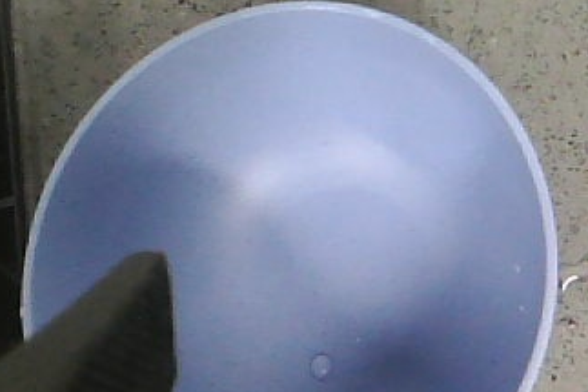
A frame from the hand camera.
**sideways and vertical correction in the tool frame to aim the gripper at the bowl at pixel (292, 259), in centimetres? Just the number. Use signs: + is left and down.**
(+4.4, +10.2)

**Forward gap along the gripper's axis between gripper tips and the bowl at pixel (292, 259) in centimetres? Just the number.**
17.1

